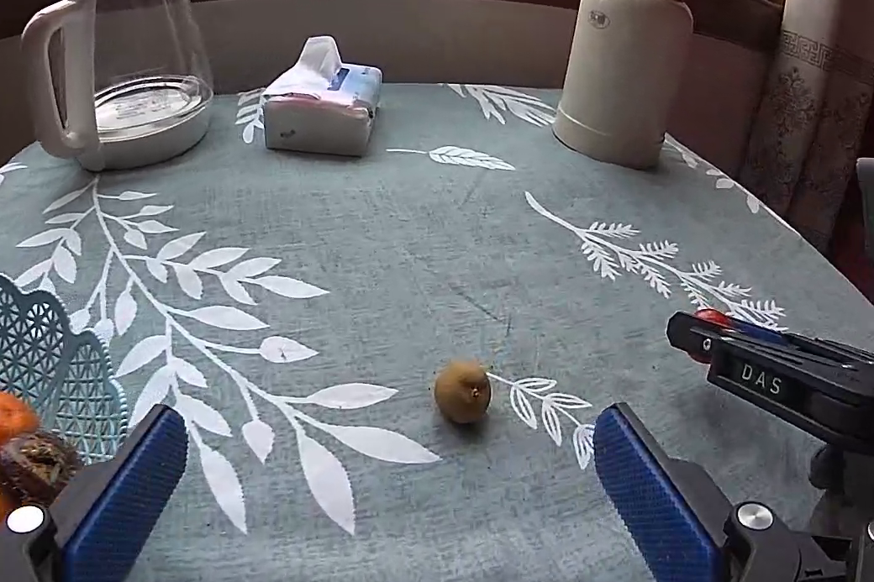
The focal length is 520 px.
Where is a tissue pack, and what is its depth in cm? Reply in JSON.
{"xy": [320, 107], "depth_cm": 42.3}
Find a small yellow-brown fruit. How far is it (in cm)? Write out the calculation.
Location: (462, 391)
Edges: (461, 360), (461, 427)
Apparent size = 427 − 360 = 67 px
Actual size ≈ 3.0 cm
Depth = focal length × actual size / apparent size = 520 × 3.0 / 67 = 23.3 cm
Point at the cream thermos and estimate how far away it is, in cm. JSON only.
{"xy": [627, 52], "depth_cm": 42.7}
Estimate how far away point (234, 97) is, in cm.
54.9
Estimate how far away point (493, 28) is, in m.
0.692
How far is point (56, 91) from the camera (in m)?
0.355
